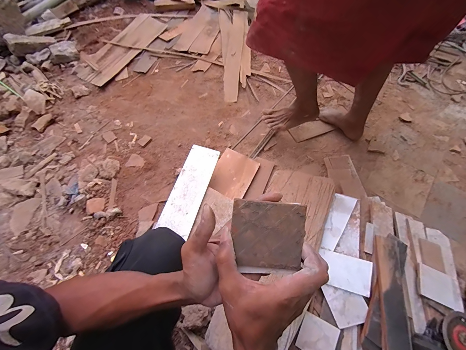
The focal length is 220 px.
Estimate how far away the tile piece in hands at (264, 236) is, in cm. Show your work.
Edge pixels: (230, 234), (305, 234)
True size ~ 9.2 cm
Size in pixels = 305 - 230 = 75 px
Depth = focal length * true size / size in pixels = 220 * 9.2 / 75 = 27.0 cm
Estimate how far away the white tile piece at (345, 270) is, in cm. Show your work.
Edge pixels: (318, 252), (372, 267)
True size ~ 15.7 cm
Size in pixels = sqrt((372 - 318)**2 + (267 - 252)**2) = 56 px
Depth = focal length * true size / size in pixels = 220 * 15.7 / 56 = 61.7 cm
